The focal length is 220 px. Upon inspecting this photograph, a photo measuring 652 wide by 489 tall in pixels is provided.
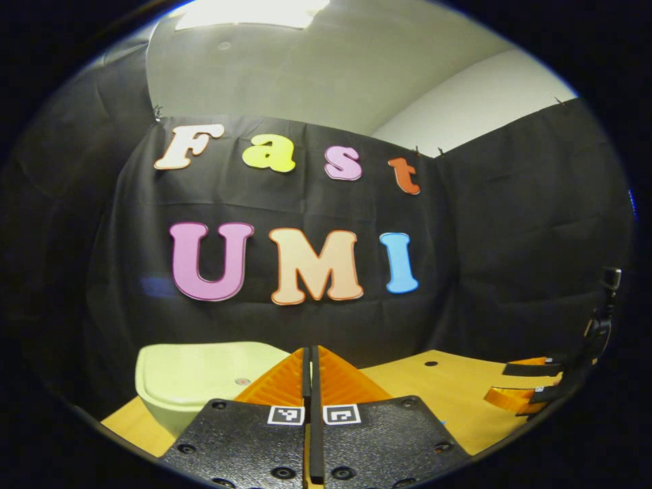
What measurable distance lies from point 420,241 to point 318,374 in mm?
970

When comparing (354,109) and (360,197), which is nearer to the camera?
(360,197)

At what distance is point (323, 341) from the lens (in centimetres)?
70.5

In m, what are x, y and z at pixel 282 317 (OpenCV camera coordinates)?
(-0.144, 0.276, 0.676)

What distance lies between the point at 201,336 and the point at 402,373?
28.77 inches

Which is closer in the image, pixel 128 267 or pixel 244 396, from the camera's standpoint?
pixel 244 396

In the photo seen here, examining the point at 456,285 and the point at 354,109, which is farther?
the point at 354,109

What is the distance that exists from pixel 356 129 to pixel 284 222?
1.711 meters

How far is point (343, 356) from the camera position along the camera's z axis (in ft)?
2.352

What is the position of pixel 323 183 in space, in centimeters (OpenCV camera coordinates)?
(-0.7, -28.5, 86.5)

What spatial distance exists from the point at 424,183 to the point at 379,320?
2.771 feet

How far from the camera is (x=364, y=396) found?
3.09 inches

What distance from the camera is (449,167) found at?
1.031 m

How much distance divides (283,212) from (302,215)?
71 millimetres

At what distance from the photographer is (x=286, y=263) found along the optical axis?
0.723 metres

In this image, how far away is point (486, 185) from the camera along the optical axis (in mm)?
823

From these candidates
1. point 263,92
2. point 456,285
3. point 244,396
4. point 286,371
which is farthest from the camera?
point 263,92

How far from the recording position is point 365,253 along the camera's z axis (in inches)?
33.06

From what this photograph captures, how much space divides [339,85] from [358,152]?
40.70 inches

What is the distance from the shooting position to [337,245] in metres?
0.807

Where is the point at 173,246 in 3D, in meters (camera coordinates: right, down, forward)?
(-0.512, 0.003, 0.604)

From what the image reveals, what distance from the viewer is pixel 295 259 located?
0.738m

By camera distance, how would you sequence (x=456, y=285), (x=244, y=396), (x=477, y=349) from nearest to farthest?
(x=244, y=396)
(x=477, y=349)
(x=456, y=285)
